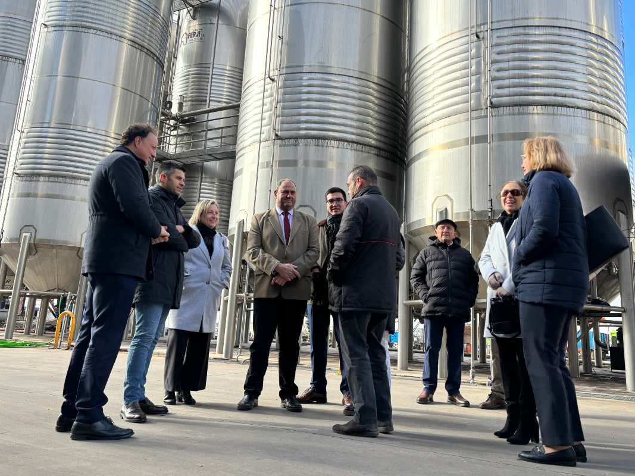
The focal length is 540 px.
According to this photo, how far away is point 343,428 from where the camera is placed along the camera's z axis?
316cm

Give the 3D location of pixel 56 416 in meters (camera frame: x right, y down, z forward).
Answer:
(-1.61, 1.10, 3.37)

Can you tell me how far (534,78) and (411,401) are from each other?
524cm

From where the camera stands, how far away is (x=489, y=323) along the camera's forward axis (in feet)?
11.2

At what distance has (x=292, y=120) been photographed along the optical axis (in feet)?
33.3

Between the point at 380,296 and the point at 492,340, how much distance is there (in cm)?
223

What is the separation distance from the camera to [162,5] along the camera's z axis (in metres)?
14.9

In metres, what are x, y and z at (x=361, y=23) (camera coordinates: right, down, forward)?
(0.86, -4.18, 10.48)

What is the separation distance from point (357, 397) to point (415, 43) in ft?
25.5

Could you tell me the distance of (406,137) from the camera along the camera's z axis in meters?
9.89

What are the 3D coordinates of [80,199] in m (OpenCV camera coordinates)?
(-5.52, -0.90, 12.73)

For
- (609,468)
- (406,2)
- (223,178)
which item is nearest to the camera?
(609,468)

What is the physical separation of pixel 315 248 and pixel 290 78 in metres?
6.63

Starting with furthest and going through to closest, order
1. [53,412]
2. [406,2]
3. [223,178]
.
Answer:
[223,178] > [406,2] > [53,412]

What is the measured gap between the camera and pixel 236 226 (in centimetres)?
1037

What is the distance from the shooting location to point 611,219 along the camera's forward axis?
118 inches

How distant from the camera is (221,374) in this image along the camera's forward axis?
679cm

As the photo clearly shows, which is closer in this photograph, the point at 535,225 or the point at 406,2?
the point at 535,225

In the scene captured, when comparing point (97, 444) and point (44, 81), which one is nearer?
point (97, 444)

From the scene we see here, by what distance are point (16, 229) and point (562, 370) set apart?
12.7 meters

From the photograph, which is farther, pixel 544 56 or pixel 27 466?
pixel 544 56

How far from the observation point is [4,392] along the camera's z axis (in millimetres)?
4158

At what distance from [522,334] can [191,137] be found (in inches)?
590
